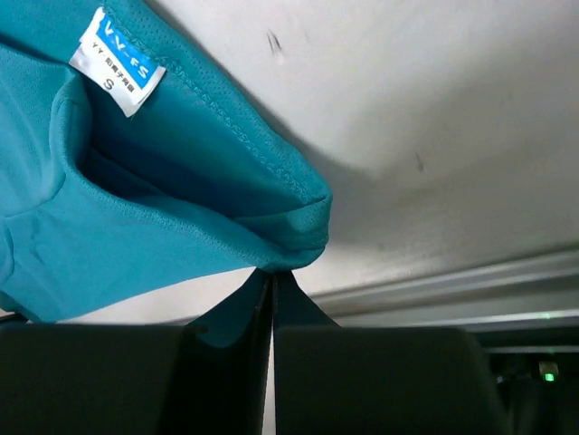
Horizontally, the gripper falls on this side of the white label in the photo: right
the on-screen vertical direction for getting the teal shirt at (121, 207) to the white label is up
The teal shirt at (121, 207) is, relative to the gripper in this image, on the left.
